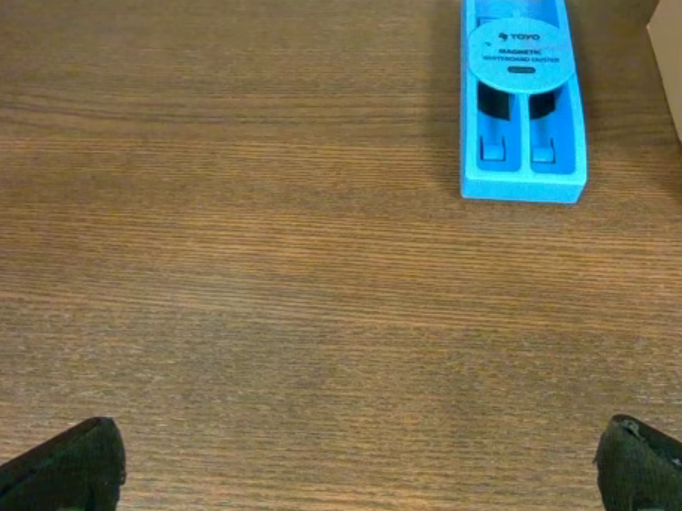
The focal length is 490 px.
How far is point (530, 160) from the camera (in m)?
0.21
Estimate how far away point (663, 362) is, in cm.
18.8
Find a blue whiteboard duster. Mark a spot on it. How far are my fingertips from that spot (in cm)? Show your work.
Where the fingertips would meet: at (361, 440), depth ≈ 9.5 cm
Blue whiteboard duster: at (522, 112), depth ≈ 22.2 cm
Ahead = object depth - fingertip depth = 22.2 - 9.5 = 12.7 cm
Right of the fingertips ≈ 7.3 cm
Down from the fingertips ≈ -10.5 cm
Total distance = √(ahead² + right² + down²) = √(12.7² + 7.3² + (-10.5)²) = 18.0 cm
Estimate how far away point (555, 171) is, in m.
0.21
